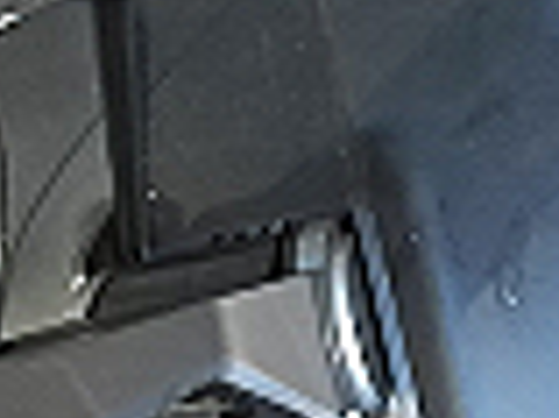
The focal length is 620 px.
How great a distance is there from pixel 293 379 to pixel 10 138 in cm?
36.6

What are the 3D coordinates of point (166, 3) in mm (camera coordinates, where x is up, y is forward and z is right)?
(181, 549, -99)

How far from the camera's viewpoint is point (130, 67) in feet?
1.791

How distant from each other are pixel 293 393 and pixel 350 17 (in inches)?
10.86

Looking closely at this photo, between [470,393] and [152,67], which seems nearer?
[470,393]

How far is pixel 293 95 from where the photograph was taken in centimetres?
47.5

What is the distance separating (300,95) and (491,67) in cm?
14.2

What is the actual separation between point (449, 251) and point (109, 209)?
26.6cm

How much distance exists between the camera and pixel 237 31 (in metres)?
0.511

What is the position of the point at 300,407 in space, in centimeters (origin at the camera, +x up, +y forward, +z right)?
(-9.9, 30.9, 1.1)

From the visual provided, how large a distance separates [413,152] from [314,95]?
95mm

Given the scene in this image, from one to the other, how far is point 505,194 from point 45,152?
1.210 ft

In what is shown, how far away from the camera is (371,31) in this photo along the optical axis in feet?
1.447

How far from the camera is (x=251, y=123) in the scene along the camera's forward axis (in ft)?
1.599

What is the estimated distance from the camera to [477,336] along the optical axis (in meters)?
0.385

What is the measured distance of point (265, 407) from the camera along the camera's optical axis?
28.7 centimetres

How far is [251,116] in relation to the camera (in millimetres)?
489

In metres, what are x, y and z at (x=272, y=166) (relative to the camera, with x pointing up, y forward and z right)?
(0.032, 0.473, -0.005)

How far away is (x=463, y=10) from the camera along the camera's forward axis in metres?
0.414

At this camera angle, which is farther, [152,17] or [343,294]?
[152,17]
